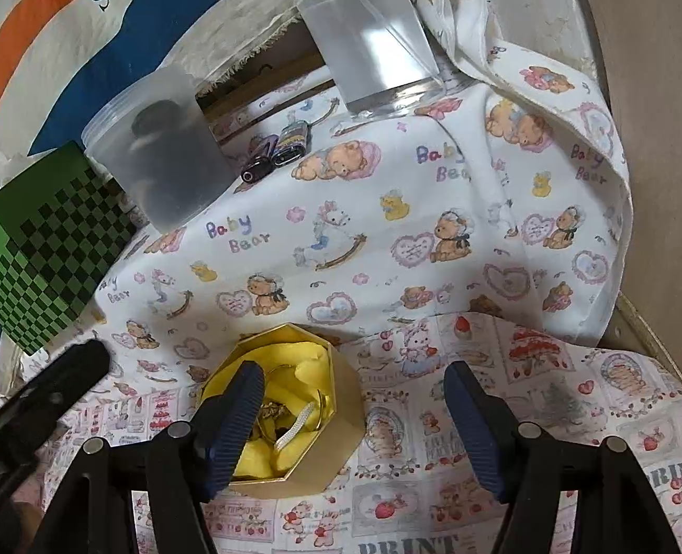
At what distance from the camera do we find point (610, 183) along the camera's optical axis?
155 millimetres

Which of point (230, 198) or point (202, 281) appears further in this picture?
point (202, 281)

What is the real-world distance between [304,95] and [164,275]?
18.8 centimetres

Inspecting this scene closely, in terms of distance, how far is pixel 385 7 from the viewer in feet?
0.481

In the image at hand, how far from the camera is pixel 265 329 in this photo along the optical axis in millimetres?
242

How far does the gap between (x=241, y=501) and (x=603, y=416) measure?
246mm

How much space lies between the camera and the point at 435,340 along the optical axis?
218 mm

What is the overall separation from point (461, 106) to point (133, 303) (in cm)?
26.9

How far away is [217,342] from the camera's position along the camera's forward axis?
25.0cm

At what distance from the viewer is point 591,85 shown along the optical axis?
4.94 inches

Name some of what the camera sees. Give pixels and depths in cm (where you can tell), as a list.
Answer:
- gold octagonal box [323,458]: 16.3 cm
- green checkered box [51,242]
- clear spray bottle [370,34]
- frosted plastic tub [161,149]: 17.8 cm

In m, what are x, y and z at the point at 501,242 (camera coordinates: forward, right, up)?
(0.172, 0.094, 0.020)

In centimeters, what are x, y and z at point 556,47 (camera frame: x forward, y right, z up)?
(14.1, 14.6, 16.1)

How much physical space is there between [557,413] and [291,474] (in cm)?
16.1

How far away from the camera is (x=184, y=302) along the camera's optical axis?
224mm

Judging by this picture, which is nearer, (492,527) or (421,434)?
(492,527)

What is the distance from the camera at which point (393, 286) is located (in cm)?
21.9

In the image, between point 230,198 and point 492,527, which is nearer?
point 492,527
